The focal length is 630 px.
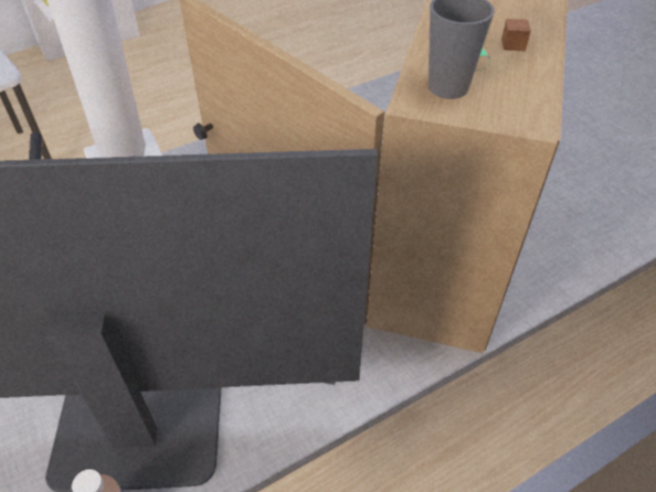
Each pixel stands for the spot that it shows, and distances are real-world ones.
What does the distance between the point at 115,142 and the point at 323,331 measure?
1.499 ft

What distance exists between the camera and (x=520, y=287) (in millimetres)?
1033

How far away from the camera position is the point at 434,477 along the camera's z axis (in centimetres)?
162.5

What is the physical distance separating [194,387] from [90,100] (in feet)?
1.369

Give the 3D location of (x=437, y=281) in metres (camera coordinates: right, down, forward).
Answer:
(0.150, 0.049, 0.856)

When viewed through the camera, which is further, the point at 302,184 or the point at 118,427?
the point at 118,427

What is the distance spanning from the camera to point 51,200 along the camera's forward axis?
535mm

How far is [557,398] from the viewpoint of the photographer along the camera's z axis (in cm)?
177.4

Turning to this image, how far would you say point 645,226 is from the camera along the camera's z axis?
112.5cm

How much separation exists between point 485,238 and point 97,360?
47.0cm

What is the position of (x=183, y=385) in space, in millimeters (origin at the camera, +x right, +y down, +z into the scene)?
(-178, 173, 778)

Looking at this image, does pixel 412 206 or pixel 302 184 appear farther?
pixel 412 206

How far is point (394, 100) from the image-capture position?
0.695 metres

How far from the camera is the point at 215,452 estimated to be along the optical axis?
836mm

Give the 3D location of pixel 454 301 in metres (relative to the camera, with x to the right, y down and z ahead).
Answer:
(0.177, 0.078, 0.877)

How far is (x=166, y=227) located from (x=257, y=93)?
33.0cm

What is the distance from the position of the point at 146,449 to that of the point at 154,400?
0.234ft

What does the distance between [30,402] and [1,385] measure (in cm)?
15.3

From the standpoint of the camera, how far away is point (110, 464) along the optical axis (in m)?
0.824

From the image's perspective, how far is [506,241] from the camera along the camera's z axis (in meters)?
0.765
